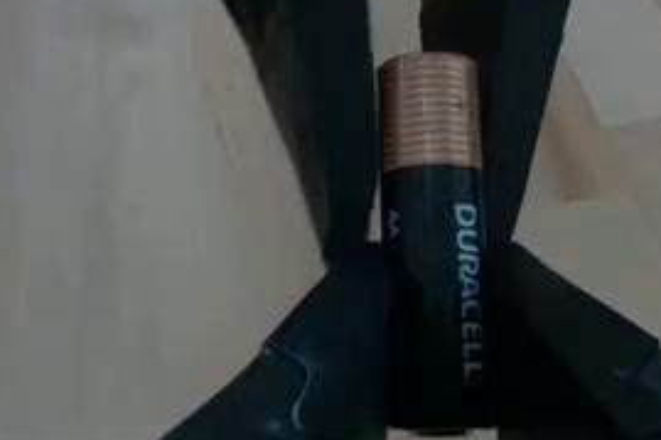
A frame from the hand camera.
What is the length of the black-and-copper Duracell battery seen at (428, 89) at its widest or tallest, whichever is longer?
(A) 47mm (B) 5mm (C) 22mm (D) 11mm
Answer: (A)
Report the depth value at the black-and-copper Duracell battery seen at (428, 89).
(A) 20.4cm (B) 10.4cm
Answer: (B)
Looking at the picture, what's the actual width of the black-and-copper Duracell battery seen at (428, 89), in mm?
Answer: 12mm
